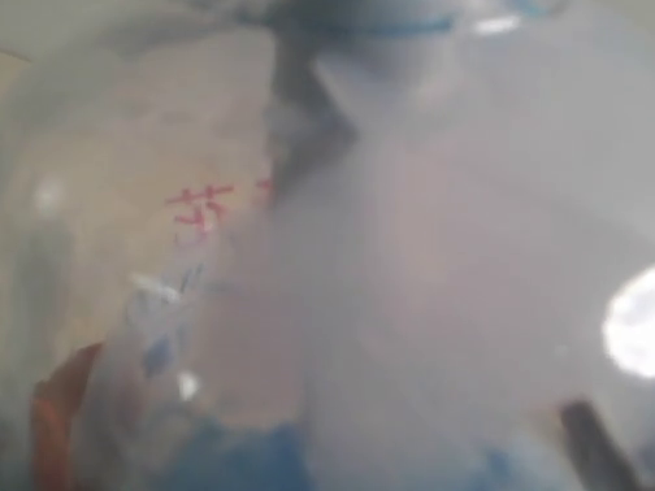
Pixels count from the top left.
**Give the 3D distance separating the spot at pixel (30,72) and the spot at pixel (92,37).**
approx 44 millimetres

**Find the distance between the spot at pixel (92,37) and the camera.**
It's 400 millimetres away.

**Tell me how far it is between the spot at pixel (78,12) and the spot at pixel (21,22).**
roughly 45 millimetres

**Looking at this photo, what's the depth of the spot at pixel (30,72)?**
I'd say 401 millimetres.

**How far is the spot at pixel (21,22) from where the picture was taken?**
Roughly 418 millimetres.

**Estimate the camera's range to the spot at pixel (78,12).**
It's roughly 403 millimetres from the lens.

